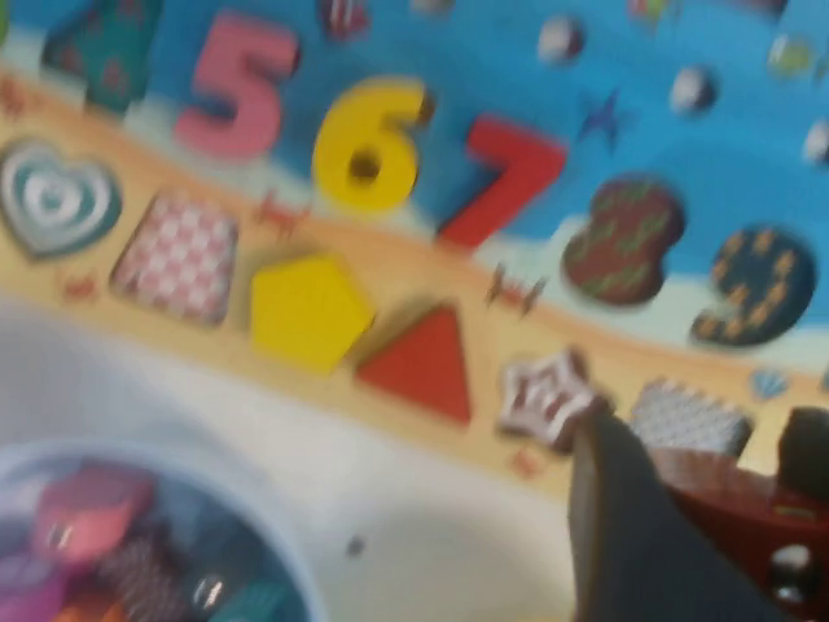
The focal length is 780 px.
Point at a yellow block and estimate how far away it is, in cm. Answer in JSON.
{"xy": [312, 311], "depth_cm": 23.1}
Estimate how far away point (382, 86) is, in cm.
22.2
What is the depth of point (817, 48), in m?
0.221
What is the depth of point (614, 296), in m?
0.233
